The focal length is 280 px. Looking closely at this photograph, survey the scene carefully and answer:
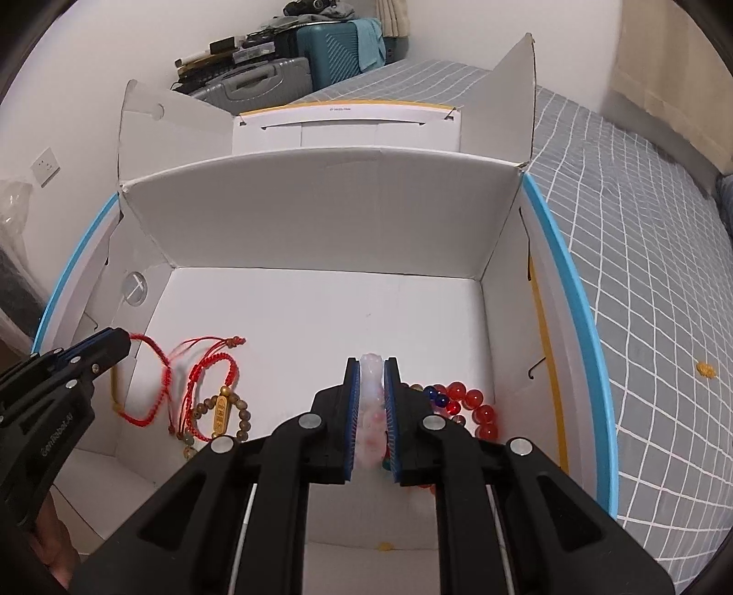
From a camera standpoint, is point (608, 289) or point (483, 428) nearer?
point (483, 428)

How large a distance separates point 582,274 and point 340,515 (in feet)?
1.08

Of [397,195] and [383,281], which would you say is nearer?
[397,195]

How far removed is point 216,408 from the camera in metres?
0.17

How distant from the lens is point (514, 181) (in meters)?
0.16

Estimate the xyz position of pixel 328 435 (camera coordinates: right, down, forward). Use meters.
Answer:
(-0.013, 0.040, 0.074)

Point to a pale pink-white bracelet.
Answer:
(372, 412)

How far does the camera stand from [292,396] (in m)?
0.19

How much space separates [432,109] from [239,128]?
0.29 m

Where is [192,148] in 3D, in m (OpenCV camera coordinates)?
(-0.228, -0.188, 0.262)

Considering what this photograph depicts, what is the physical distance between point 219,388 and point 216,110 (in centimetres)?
36.7

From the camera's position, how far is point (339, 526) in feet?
0.45

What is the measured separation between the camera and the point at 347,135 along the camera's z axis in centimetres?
34.7

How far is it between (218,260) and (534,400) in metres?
0.28

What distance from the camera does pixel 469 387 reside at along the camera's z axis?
0.628ft

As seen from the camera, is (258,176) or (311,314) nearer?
(258,176)

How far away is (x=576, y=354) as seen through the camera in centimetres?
9.4

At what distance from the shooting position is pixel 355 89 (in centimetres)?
66.9
